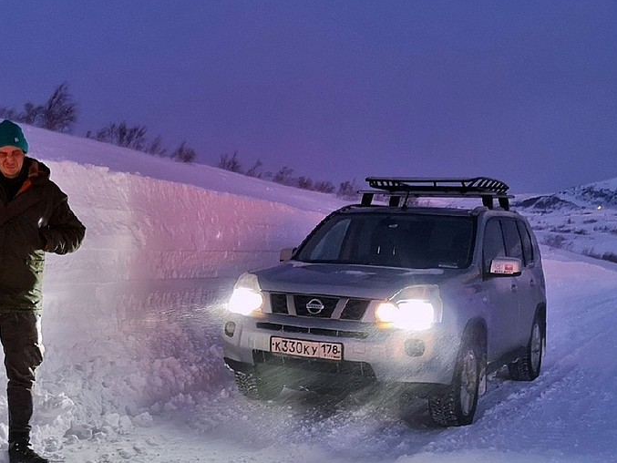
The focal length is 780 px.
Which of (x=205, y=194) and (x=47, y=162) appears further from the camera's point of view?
(x=205, y=194)

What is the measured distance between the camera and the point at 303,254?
7299 mm

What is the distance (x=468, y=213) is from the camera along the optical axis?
7.19 metres

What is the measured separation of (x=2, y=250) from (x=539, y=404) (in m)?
4.68

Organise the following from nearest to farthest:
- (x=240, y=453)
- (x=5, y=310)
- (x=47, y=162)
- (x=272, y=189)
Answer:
(x=5, y=310)
(x=240, y=453)
(x=47, y=162)
(x=272, y=189)

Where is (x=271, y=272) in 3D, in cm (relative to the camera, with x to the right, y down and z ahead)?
(-31, 35, 646)

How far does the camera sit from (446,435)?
5.62 m

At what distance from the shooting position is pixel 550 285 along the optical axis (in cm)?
2052

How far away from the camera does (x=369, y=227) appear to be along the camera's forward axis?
7394 millimetres

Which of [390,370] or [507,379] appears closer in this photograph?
[390,370]

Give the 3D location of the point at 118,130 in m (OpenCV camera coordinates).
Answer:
(-5.19, -2.76, 20.89)

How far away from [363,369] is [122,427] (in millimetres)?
1778

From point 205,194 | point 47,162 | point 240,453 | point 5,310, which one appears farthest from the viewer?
point 205,194

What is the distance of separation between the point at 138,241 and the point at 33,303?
3.68 meters

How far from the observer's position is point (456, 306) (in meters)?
5.93

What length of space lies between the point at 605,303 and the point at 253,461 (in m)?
13.9

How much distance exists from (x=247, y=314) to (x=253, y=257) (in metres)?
4.51

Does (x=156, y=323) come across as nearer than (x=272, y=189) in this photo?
Yes

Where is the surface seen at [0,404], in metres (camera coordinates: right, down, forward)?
(-2.14, 1.20, 5.17)

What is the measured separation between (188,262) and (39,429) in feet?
13.1

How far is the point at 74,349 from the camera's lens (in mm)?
6367

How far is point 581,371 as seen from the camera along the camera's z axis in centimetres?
851

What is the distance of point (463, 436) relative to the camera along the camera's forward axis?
5.60m
